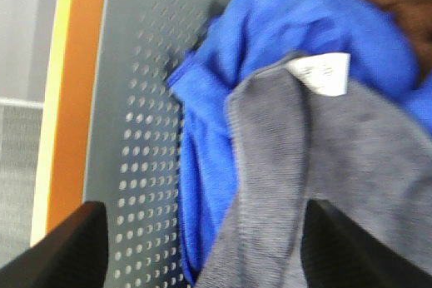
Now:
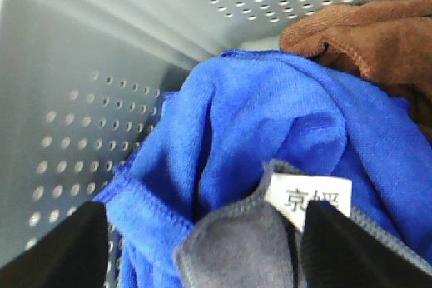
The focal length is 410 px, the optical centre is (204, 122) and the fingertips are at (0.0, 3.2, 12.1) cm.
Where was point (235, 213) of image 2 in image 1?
[266, 74]
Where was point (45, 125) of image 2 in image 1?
[138, 22]
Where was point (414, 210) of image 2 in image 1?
[391, 80]
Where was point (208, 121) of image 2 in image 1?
[245, 30]
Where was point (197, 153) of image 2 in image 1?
[239, 51]
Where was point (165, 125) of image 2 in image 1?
[215, 34]
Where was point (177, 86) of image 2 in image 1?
[220, 15]
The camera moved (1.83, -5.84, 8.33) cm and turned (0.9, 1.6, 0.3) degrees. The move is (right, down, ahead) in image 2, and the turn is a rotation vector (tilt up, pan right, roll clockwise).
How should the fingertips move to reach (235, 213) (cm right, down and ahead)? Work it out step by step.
Same point in image 1: (266, 74)
Lens distortion: small
With the camera's turn undone = (266, 74) rotated by (-0.9, -1.6, -0.3) degrees = (254, 80)
Shift in y = 80 − 213 = -133 px
Pixels from centre = 80 − 122 = -42 px
Depth = (focal length × move down − pixels from centre × move ahead) ÷ shift = (410 × (-5.84) − (-42) × 8.33) ÷ (-133) = (-2394.4 − (-349.86)) ÷ (-133) = -2044.54 ÷ (-133) = 15.4 cm
Right of the camera = (x − centre x) × depth ÷ focal length = (235 − 204) × 15.4 ÷ 410 = 1.2 cm
Down from the camera = (y − centre y) × depth ÷ focal length = (213 − 122) × 15.4 ÷ 410 = 3.4 cm
From the fingertips = (right, down, depth) − fingertips = (1.2, 3.4, 15.4) − (0.0, 3.2, 12.1) = (1.2, 0.2, 3.3) cm
Would closing now pinch that exact spot? no
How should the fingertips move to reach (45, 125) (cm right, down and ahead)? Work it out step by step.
Same point in image 1: (138, 22)
Lens distortion: small
With the camera's turn undone = (138, 22) rotated by (-0.9, -1.6, -0.3) degrees = (126, 29)
Shift in y = 29 − 125 = -96 px
Pixels from centre = 29 − 122 = -93 px
Depth = (focal length × move down − pixels from centre × move ahead) ÷ shift = (410 × (-5.84) − (-93) × 8.33) ÷ (-96) = (-2394.4 − (-774.69)) ÷ (-96) = -1619.71 ÷ (-96) = 16.9 cm
Right of the camera = (x − centre x) × depth ÷ focal length = (45 − 204) × 16.9 ÷ 410 = -6.6 cm
Down from the camera = (y − centre y) × depth ÷ focal length = (125 − 122) × 16.9 ÷ 410 = 0.1 cm
From the fingertips = (right, down, depth) − fingertips = (-6.6, 0.1, 16.9) − (0.0, 3.2, 12.1) = (-6.6, -3.1, 4.8) cm
Would closing now pinch that exact spot? no
